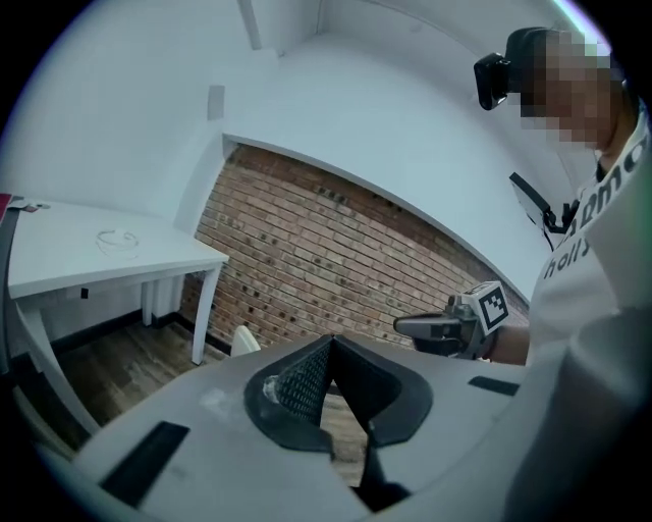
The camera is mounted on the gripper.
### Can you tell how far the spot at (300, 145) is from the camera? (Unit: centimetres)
Close to 74.7 centimetres.

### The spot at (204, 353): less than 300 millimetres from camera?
No.

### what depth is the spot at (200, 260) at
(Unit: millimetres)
Around 499 millimetres.

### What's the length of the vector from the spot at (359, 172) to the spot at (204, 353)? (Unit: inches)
I get 61.0 inches.

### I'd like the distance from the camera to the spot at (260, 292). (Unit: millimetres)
Close to 921 millimetres.

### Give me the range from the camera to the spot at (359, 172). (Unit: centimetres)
Estimated at 77.6 centimetres.

